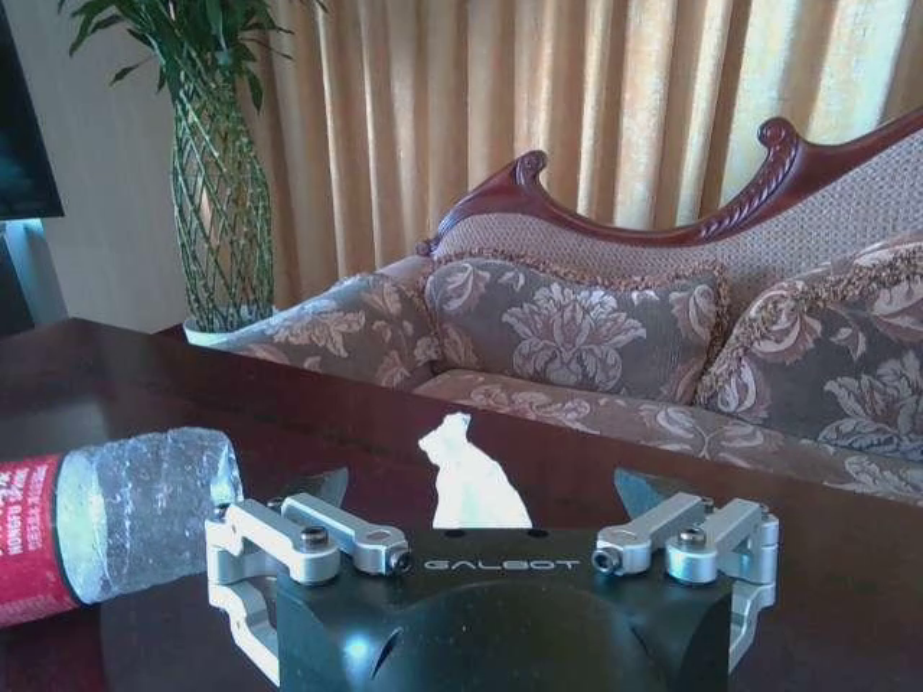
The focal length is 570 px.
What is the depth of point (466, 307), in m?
1.343
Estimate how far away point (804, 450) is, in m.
1.033
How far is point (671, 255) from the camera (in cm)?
134.7
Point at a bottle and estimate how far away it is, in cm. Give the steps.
Position in the image: (101, 522)
Opposite edges: (99, 446), (128, 592)
Span in pixels = sqrt((128 - 99)**2 + (592 - 446)**2) = 149 px
Physical span ~ 6.0 cm
Distance = focal length * physical span / span in pixels = 570 * 6.0 / 149 = 23.0 cm
